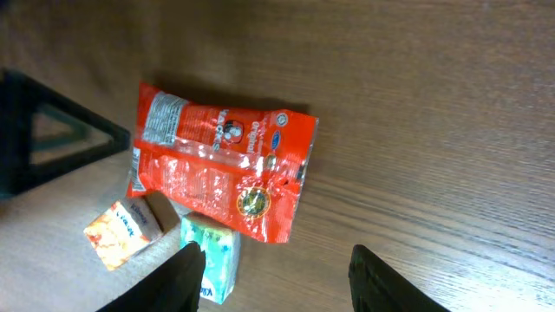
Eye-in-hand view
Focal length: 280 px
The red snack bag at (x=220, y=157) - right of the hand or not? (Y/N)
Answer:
N
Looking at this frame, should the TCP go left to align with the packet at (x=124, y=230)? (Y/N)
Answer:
Y
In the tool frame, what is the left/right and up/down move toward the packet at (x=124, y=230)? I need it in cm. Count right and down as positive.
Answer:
(-15.2, 11.4)
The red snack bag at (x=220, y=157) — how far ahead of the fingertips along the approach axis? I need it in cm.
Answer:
12.8
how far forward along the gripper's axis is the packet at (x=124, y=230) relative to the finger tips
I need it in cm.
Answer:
15.1
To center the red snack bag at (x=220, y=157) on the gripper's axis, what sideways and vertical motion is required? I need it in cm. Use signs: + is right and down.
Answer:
(-4.3, 2.2)
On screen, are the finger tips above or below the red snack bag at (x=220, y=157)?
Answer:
below
